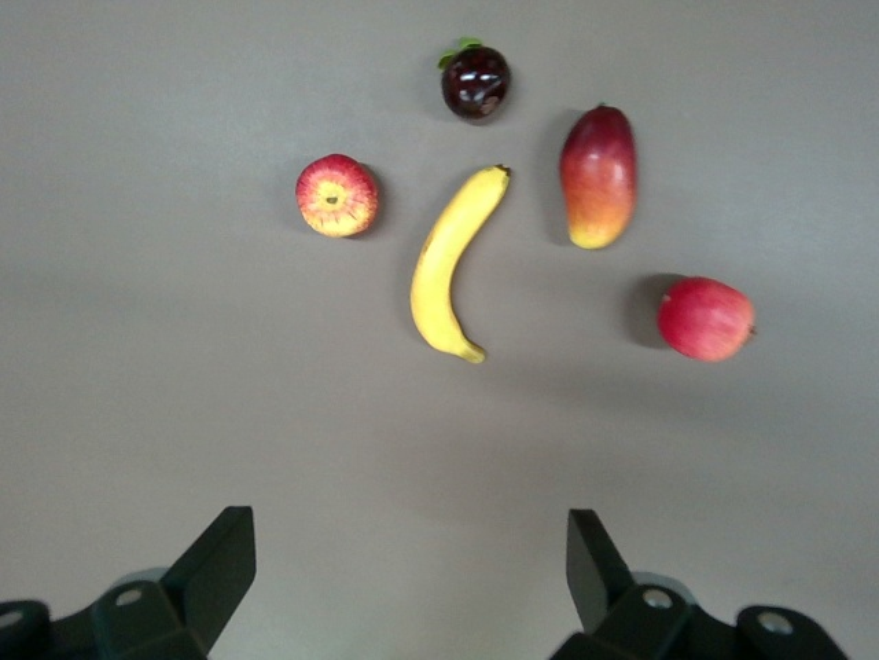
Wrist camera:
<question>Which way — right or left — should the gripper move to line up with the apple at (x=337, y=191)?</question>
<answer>left</answer>
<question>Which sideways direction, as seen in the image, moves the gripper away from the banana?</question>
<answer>left</answer>
